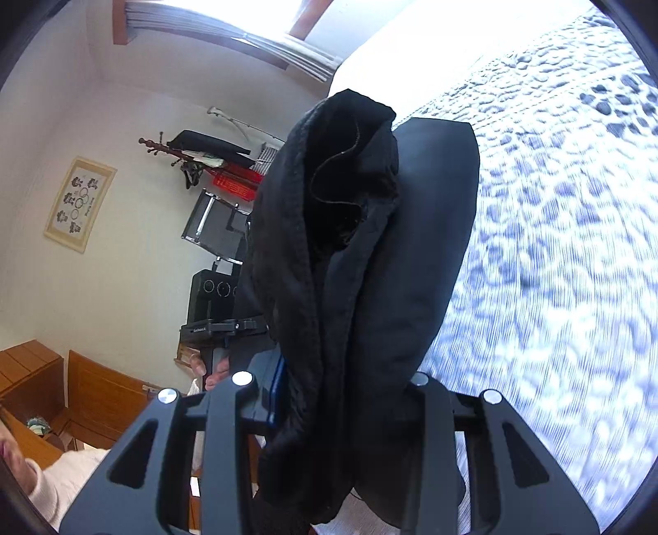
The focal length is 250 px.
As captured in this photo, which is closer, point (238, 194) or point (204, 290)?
point (204, 290)

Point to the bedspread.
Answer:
[554,288]

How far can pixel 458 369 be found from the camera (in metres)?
0.198

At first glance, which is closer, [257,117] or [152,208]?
[152,208]

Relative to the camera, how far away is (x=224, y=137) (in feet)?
7.203

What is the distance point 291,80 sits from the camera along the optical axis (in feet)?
5.926

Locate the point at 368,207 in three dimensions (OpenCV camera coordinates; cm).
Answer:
(1.3, -2.2, 8.7)

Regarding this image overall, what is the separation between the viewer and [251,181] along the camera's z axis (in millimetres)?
2157

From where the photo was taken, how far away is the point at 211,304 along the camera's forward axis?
0.321 m

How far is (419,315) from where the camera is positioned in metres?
0.082

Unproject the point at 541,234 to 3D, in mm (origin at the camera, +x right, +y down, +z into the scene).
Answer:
(185, -31, 163)

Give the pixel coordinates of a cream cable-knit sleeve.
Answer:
(61, 482)

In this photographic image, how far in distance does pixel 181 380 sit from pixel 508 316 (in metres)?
2.729

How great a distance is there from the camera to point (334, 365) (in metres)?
0.077

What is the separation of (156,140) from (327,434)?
2.781m

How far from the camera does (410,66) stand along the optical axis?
511mm

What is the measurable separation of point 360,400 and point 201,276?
11.88 inches
